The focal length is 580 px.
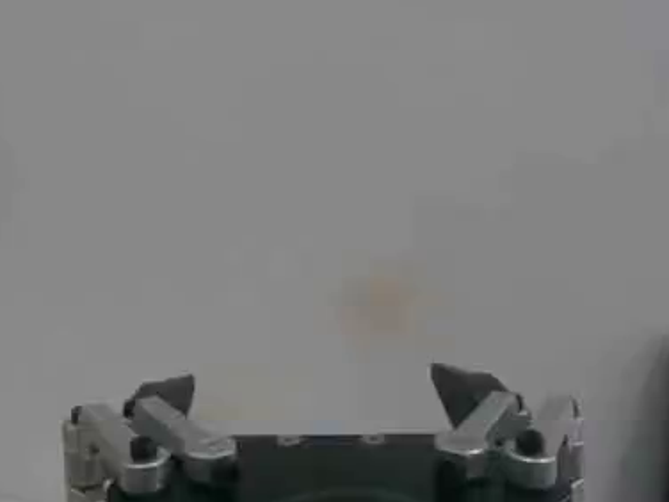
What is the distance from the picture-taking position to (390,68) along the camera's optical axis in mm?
668

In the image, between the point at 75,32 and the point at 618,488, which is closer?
the point at 75,32

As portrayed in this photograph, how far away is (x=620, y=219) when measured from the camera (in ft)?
2.390

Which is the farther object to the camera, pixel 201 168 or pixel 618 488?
pixel 618 488

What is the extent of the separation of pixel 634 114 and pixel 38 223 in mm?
709

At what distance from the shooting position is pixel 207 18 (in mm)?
632

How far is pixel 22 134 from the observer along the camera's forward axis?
2.002ft

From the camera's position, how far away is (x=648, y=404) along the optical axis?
0.751 meters

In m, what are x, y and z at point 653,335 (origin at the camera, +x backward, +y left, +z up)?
(-0.747, -0.393, -0.104)

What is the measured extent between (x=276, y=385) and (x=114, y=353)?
0.188 m

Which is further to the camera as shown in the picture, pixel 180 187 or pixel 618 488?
pixel 618 488

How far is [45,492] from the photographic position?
631 millimetres

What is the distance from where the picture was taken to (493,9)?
681 millimetres

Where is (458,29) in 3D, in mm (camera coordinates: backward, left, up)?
(-677, -141, 255)

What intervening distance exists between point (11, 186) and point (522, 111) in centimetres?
59.0

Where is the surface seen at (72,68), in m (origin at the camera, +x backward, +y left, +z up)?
(-0.613, 0.289, 0.201)

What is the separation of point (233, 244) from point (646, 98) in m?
0.525

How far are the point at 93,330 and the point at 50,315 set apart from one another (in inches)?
1.96

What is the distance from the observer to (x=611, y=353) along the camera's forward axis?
73.9 cm

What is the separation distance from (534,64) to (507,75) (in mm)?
35

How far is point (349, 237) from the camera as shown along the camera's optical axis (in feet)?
2.215
